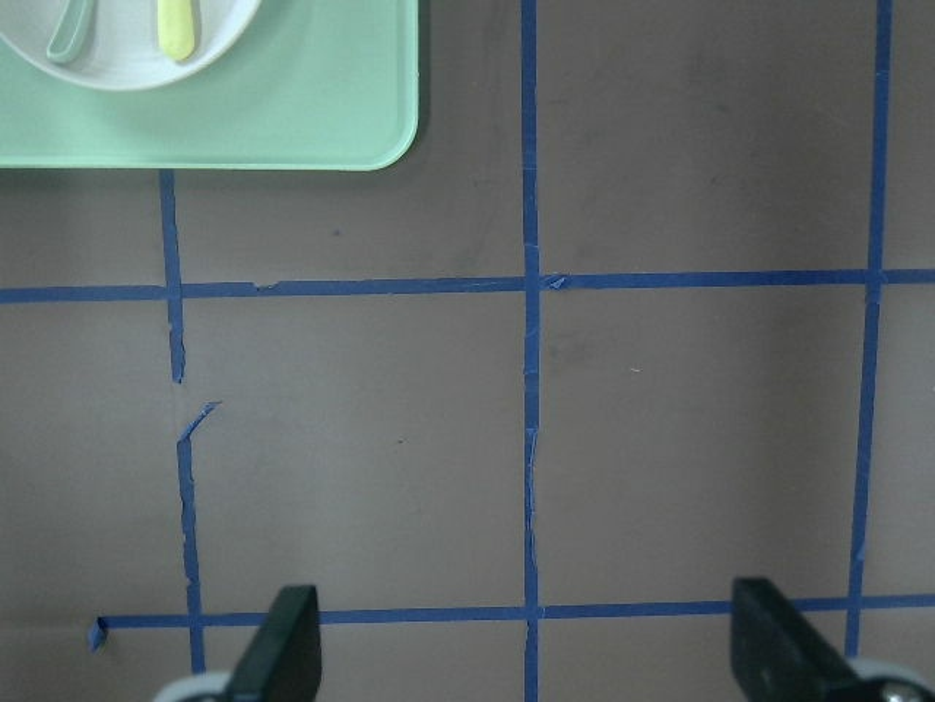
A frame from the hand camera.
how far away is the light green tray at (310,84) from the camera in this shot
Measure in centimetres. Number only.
44.5

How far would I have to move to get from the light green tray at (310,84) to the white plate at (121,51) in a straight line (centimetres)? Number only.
12.4

